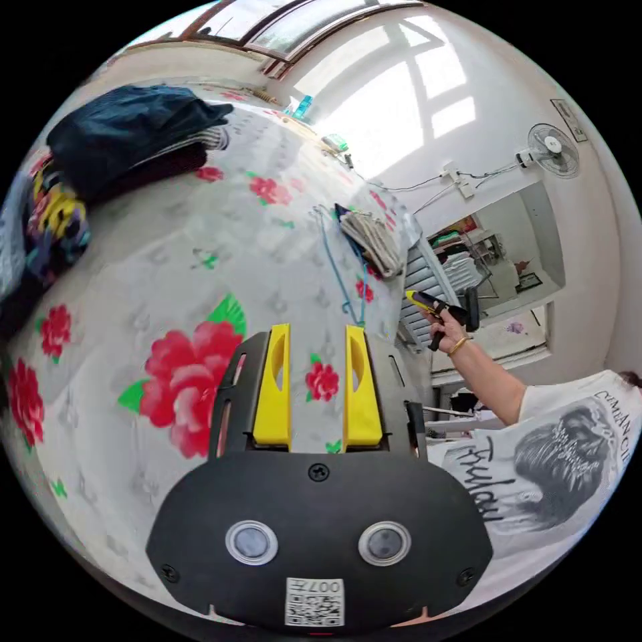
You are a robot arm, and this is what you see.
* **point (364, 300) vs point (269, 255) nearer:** point (269, 255)
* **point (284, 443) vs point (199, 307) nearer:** point (284, 443)
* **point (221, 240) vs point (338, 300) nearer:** point (221, 240)
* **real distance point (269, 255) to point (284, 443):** 13.7 inches
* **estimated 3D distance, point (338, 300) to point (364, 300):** 4.1 inches
